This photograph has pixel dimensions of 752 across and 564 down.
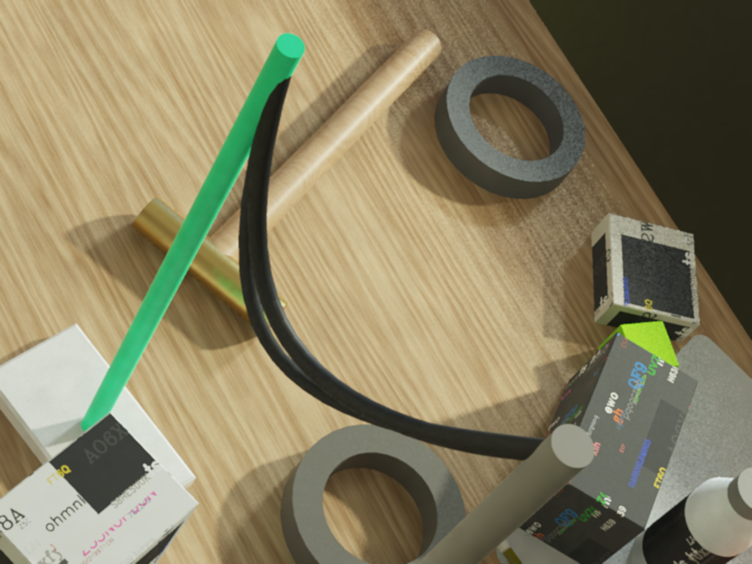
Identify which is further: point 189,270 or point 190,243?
point 189,270

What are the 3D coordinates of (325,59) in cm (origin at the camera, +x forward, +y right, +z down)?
(128.4, -3.7, -16.2)

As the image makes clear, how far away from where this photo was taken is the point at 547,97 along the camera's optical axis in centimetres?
131.4

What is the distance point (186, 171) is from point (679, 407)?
365 millimetres

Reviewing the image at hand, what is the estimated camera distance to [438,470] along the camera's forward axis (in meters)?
1.11

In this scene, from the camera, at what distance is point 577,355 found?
48.49 inches

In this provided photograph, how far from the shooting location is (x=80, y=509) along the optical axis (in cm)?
86.9

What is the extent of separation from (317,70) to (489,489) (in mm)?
336

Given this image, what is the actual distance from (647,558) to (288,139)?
1.243 ft

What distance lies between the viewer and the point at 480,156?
125.9cm

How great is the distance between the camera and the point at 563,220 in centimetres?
128.9

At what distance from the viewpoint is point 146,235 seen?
113.8cm

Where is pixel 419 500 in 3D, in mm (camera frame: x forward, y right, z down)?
(1121, 28, 139)

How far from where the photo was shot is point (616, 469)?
110.3 centimetres

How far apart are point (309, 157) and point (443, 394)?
186 millimetres

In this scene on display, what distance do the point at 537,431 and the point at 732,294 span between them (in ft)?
2.27

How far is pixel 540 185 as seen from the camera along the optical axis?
1.27 meters

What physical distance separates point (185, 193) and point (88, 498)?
0.35m

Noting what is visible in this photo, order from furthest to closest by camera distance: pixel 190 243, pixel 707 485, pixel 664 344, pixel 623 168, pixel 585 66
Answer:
1. pixel 585 66
2. pixel 623 168
3. pixel 664 344
4. pixel 707 485
5. pixel 190 243

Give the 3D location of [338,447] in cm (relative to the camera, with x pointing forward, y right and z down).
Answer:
(109.7, -2.4, 10.3)

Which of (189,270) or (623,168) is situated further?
(623,168)

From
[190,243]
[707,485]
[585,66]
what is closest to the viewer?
[190,243]
